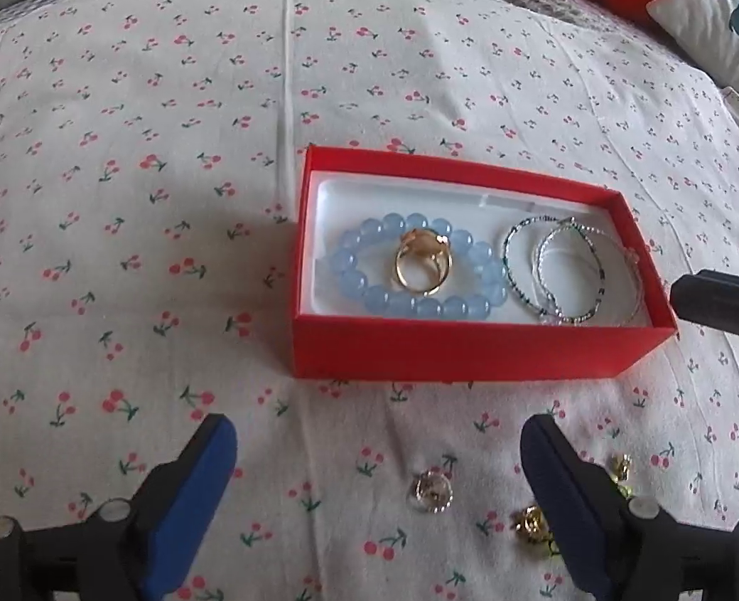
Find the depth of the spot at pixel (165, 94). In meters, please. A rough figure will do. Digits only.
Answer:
0.28
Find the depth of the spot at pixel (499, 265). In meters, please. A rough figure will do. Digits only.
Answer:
0.19
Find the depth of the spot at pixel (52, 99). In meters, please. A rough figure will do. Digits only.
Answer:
0.26
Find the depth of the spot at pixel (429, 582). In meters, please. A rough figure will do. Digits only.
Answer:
0.15
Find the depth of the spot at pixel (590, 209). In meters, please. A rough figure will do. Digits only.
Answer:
0.22
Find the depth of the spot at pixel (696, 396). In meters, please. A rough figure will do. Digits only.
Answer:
0.21
